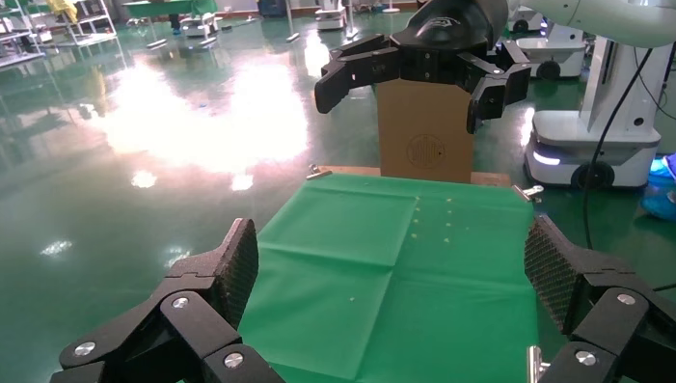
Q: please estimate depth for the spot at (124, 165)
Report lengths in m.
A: approx. 2.99 m
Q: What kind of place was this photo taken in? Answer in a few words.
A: A large indoor robot workspace
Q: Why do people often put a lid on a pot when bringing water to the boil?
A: A lid keeps the heat in, so the water boils sooner.
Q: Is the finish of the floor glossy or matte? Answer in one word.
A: Glossy
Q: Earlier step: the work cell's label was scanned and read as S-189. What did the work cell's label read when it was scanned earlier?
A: The work cell's label read S-189.
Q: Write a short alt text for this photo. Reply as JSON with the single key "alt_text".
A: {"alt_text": "Black robot grippers around a table covered with a creased green cloth in a large indoor space with a shiny floor"}
